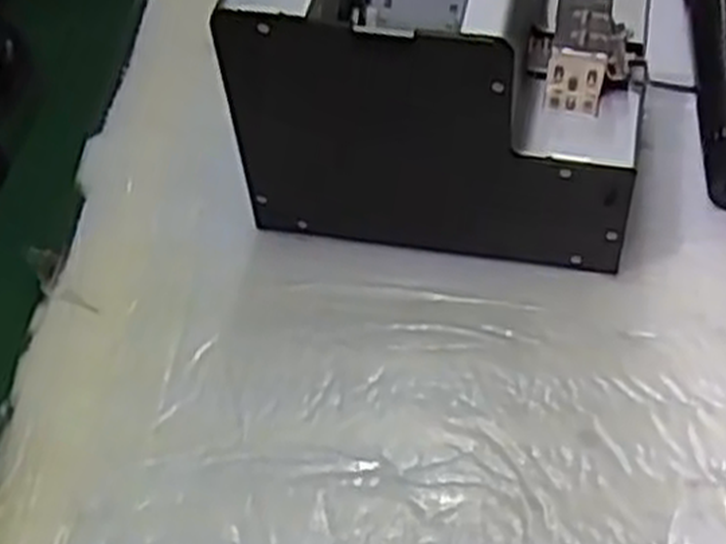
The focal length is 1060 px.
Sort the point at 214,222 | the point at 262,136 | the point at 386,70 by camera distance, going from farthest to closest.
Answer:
the point at 214,222, the point at 262,136, the point at 386,70

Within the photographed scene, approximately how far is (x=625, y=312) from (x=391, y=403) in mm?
117

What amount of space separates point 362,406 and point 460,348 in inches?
2.07

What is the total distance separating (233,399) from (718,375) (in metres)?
0.216

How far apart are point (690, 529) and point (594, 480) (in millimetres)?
42

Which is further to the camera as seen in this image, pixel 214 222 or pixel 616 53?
pixel 214 222

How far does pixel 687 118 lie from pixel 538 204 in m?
0.143

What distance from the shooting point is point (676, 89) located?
1.885 feet

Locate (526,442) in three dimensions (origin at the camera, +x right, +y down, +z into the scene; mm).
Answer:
(70, 73, 453)

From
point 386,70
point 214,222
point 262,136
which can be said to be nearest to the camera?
point 386,70

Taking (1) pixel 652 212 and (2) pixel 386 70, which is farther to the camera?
(1) pixel 652 212

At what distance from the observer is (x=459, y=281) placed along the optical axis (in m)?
0.507

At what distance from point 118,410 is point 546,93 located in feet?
0.780

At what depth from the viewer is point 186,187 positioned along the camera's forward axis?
0.560 metres

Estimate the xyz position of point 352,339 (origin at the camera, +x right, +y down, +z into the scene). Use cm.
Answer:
(-0.4, 3.1, 49.2)

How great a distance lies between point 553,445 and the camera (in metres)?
0.451

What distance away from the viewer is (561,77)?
46.7 centimetres

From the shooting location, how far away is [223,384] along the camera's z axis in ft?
1.588

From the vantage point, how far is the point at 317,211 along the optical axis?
515 millimetres

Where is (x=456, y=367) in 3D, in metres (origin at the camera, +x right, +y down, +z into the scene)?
(0.042, 0.043, 0.479)

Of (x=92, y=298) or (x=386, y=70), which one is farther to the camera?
(x=92, y=298)

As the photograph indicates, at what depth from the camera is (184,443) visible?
466 millimetres

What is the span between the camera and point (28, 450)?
473 millimetres
